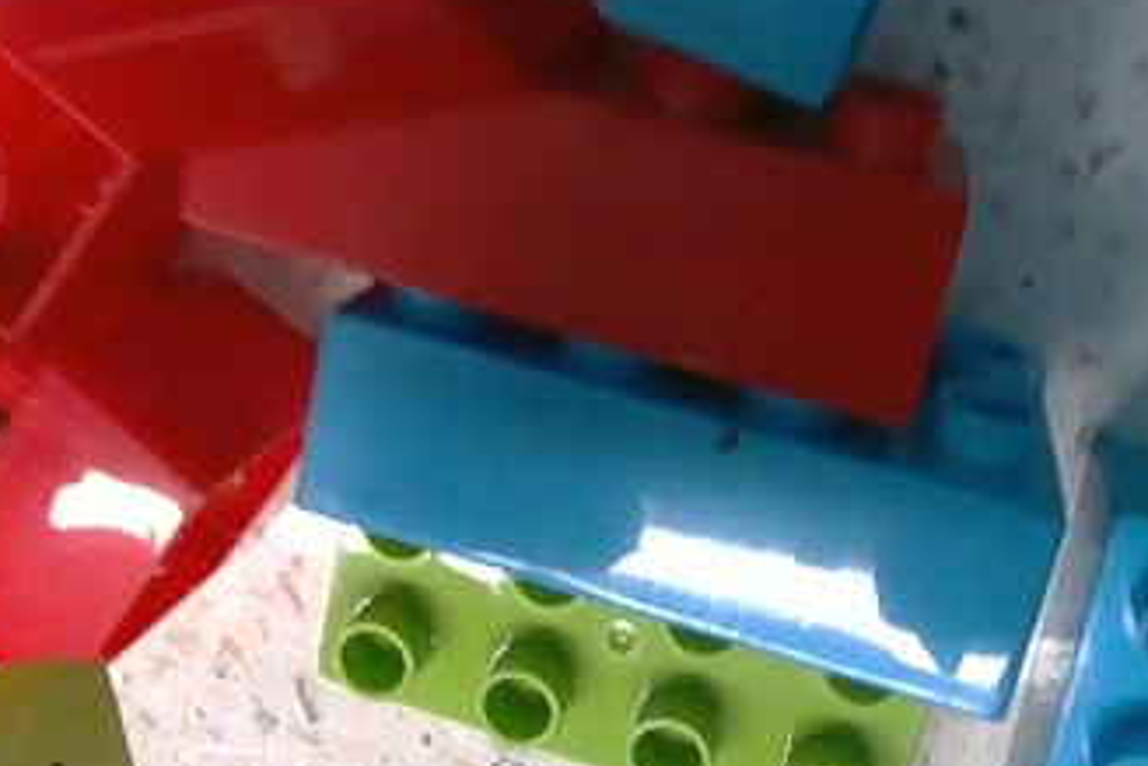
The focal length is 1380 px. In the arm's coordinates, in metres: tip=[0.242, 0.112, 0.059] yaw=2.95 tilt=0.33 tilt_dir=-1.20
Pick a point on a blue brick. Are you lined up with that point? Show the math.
Blue brick: at (666, 536)
Spot straight below the gripper: (752, 587)
Offset right in the picture ≈ -0.007 m
Offset up in the picture ≈ 0.004 m
Picture right, in the arm's axes = (cos(yaw), sin(yaw)) = (cos(2.95), sin(2.95)) = (-0.982, 0.190)
Picture up, in the arm's axes = (-sin(yaw), cos(yaw)) = (-0.190, -0.982)
Move = offset right · picture right + offset up · picture up = -0.007 · (-0.982, 0.190) + 0.004 · (-0.190, -0.982) = (0.006, -0.005) m
New position = tip + move = (0.242, 0.112) + (0.006, -0.005) = (0.248, 0.107) m
Length of the move = √(0.006² + (-0.005)²) = 0.008 m
Lined up (within 0.02 m)? 0.008 < 0.02, so yes
